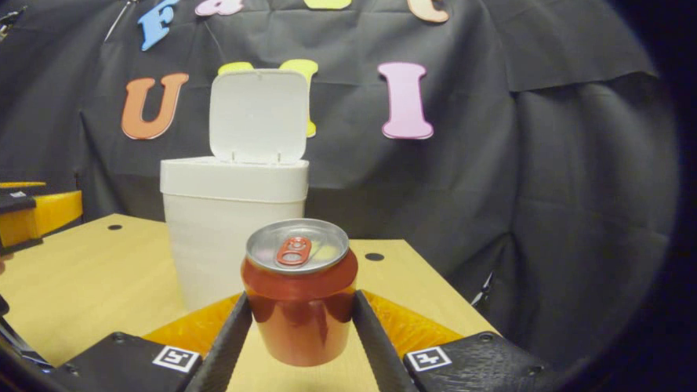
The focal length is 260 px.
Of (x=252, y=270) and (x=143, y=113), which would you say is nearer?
(x=252, y=270)

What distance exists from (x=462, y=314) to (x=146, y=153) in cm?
107.4

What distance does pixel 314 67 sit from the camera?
712 mm

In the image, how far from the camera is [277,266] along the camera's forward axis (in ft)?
0.349

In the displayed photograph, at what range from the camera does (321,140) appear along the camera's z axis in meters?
0.739

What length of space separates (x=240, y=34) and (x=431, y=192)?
91.8 cm

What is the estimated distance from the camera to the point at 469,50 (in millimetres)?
701

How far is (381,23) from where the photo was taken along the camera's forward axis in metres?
0.701

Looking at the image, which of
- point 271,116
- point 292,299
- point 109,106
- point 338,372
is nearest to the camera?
point 292,299

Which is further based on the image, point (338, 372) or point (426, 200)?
point (426, 200)

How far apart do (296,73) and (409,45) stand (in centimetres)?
55.0

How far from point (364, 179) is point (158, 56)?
38.91 inches

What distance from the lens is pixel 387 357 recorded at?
3.08 inches

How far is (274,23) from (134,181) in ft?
2.820

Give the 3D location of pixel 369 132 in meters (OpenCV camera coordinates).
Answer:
(0.068, -0.213, 0.734)

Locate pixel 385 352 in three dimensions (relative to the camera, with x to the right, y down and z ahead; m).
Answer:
(0.018, 0.072, 0.083)

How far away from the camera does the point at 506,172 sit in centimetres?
76.6

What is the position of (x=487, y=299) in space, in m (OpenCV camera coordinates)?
(0.605, 0.489, 0.853)

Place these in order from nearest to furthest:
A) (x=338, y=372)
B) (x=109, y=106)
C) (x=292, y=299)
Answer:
(x=292, y=299), (x=338, y=372), (x=109, y=106)

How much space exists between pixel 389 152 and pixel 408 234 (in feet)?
1.007

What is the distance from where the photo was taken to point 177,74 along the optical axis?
2.188 feet

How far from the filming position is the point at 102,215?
0.674 m

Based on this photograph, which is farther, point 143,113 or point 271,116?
point 143,113
